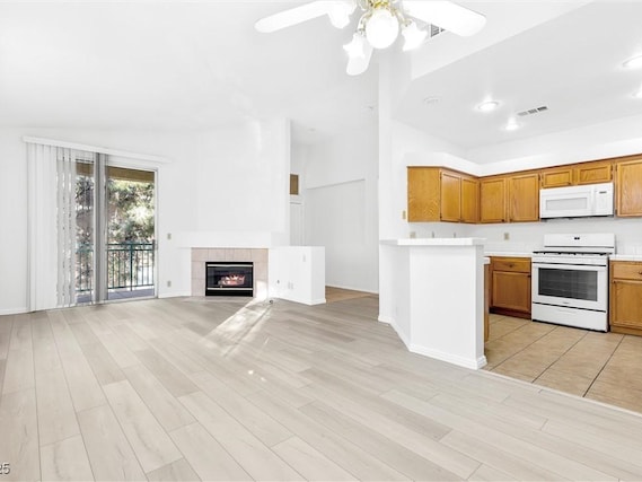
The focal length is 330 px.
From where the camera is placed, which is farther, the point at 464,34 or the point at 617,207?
the point at 617,207

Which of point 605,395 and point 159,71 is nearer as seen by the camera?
point 605,395

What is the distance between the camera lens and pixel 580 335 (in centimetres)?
372

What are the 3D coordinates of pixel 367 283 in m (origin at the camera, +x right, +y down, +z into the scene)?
(0.90, 0.85, 6.64)

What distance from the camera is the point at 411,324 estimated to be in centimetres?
308

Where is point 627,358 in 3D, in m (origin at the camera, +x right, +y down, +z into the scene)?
(2.66, 1.02, 3.01)

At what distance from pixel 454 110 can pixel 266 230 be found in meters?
3.38

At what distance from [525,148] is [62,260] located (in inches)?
277

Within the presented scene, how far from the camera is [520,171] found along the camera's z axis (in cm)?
487

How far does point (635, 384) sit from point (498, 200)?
314 centimetres

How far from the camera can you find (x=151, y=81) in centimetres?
374

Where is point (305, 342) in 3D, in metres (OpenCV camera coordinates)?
(-0.16, 1.01, 3.28)

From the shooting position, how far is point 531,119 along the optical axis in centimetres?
434

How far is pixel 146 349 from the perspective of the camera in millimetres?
3016

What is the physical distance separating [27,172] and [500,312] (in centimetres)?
695

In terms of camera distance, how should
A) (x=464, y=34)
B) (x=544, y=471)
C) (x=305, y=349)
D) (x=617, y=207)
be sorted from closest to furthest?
(x=544, y=471) < (x=464, y=34) < (x=305, y=349) < (x=617, y=207)

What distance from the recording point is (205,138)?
238 inches

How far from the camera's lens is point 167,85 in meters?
3.88

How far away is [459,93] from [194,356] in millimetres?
3712

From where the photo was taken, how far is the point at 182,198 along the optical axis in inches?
233

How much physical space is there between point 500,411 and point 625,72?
3.27m

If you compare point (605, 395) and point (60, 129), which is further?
point (60, 129)

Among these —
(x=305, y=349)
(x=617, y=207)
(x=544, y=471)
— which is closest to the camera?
(x=544, y=471)
